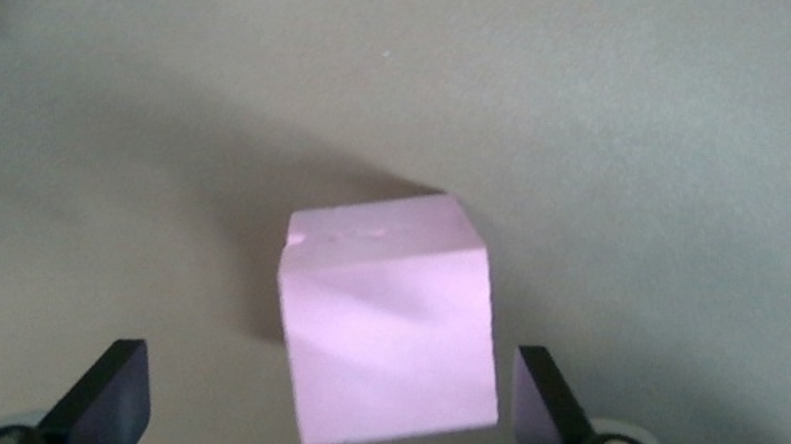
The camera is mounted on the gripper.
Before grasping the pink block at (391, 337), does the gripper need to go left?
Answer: No
